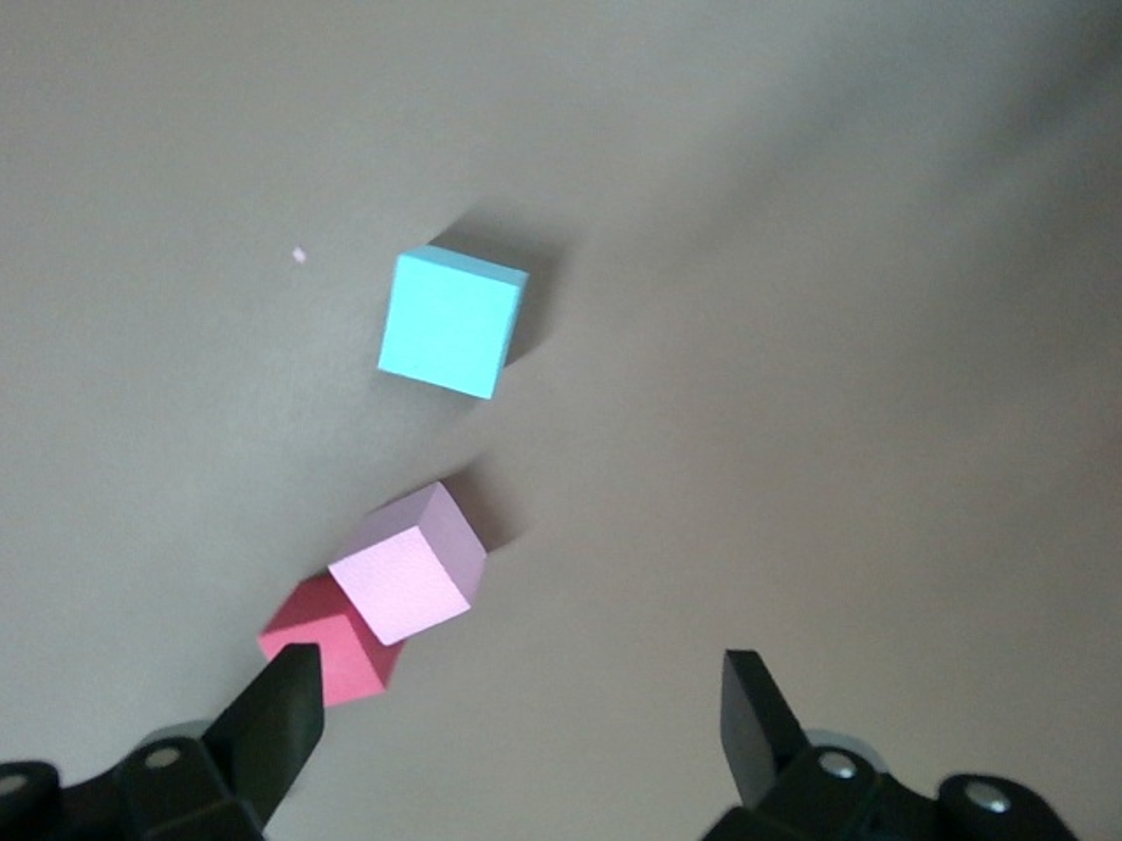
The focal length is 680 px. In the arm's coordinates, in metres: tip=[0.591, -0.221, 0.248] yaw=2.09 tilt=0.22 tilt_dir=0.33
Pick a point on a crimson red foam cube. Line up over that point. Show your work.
Crimson red foam cube: at (335, 647)
Going straight down, the gripper lands at: (567, 402)
Offset right in the picture: about -0.138 m
Offset up in the picture: about -0.137 m
Picture right, in the arm's axes = (cos(yaw), sin(yaw)) = (cos(2.09), sin(2.09)) = (-0.496, 0.868)
Picture up, in the arm's axes = (-sin(yaw), cos(yaw)) = (-0.868, -0.496)
Move = offset right * picture right + offset up * picture up = -0.138 * (-0.496, 0.868) + (-0.137) * (-0.868, -0.496) = (0.187, -0.052) m
Goal = tip + move = (0.591, -0.221) + (0.187, -0.052) = (0.778, -0.273) m
Distance to move = sqrt(0.187^2 + (-0.052)^2) = 0.194 m
Lined up already (within 0.02 m)? 0.194 >= 0.02, so no
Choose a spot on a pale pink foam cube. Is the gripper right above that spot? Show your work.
Pale pink foam cube: at (412, 565)
Going straight down, the gripper lands at: (567, 402)
Offset right in the picture: about -0.084 m
Offset up in the picture: about -0.076 m
Picture right, in the arm's axes = (cos(yaw), sin(yaw)) = (cos(2.09), sin(2.09)) = (-0.496, 0.868)
Picture up, in the arm's axes = (-sin(yaw), cos(yaw)) = (-0.868, -0.496)
Move = offset right * picture right + offset up * picture up = -0.084 * (-0.496, 0.868) + (-0.076) * (-0.868, -0.496) = (0.108, -0.035) m
Goal = tip + move = (0.591, -0.221) + (0.108, -0.035) = (0.699, -0.256) m
Distance to move = sqrt(0.108^2 + (-0.035)^2) = 0.114 m
Lined up (within 0.02 m)? 0.114 >= 0.02, so no
